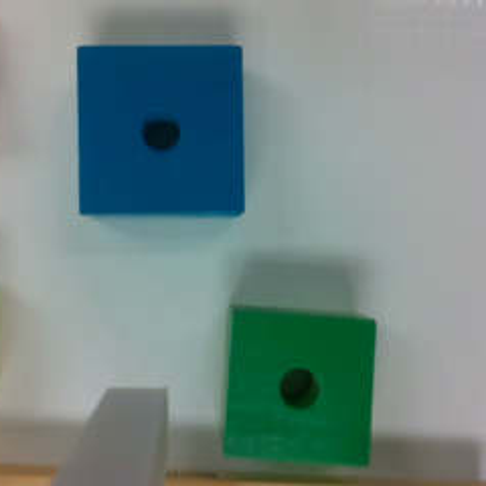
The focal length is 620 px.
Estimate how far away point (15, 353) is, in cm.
28.3
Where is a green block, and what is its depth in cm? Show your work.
Pixel: (300, 369)
Opposite edges: (296, 460), (304, 314)
Size in pixels = sqrt((304 - 296)^2 + (460 - 314)^2) = 146 px
Real size ≈ 5.9 cm
Distance = focal length * real size / size in pixels = 620 * 5.9 / 146 = 25.1 cm
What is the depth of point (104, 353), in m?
0.28
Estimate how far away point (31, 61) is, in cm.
28.5
